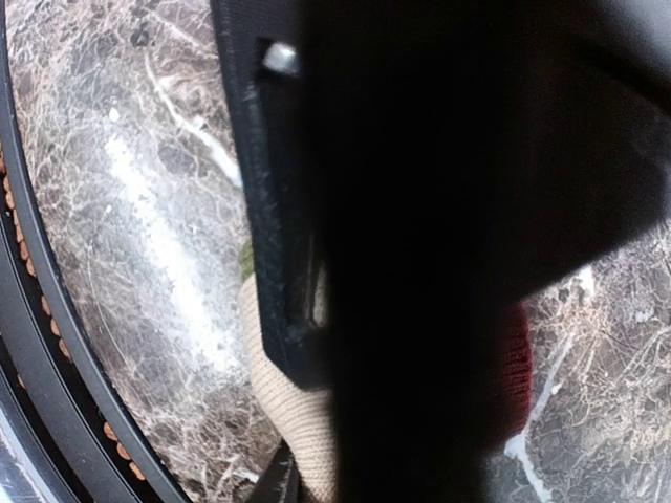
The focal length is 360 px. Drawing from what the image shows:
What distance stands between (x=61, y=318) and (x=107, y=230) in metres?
0.034

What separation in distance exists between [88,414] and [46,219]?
0.214 feet

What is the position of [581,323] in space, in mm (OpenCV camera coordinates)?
(93, 26, 106)

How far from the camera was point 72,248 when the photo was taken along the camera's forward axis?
0.088 meters

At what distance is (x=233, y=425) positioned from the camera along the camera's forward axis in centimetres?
9.9

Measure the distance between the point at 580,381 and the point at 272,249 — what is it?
0.428 ft

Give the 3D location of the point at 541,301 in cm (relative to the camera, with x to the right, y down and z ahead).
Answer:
(7.1, 1.6, 10.2)

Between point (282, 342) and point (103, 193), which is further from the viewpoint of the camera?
point (103, 193)

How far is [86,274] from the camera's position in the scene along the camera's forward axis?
89mm

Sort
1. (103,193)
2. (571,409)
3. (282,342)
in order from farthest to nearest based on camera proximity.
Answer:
(571,409) > (103,193) > (282,342)

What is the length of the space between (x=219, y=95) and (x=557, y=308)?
0.124 m

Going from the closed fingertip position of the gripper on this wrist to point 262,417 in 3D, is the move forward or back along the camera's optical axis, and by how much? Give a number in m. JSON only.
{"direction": "back", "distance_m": 0.023}

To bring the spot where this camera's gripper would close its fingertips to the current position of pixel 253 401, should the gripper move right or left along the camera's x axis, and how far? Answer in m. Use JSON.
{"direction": "left", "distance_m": 0.022}

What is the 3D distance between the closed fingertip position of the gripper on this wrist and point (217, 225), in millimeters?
48

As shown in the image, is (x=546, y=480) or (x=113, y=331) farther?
(x=546, y=480)

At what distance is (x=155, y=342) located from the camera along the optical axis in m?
0.094

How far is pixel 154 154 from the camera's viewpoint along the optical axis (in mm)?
86

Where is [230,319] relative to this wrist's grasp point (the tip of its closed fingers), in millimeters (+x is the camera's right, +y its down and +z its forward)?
(-27, -12, 14)

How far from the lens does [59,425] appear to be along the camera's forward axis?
9.4 cm

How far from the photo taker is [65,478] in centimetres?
9.6

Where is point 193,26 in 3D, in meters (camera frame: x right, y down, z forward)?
(-0.037, -0.063, 0.082)

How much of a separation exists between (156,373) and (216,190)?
57 millimetres

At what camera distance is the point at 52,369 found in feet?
0.301

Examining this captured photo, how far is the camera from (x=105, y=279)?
90 millimetres

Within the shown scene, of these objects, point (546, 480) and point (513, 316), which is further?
point (546, 480)

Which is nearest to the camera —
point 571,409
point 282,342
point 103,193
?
point 282,342

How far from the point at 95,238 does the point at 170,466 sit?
3.12 inches
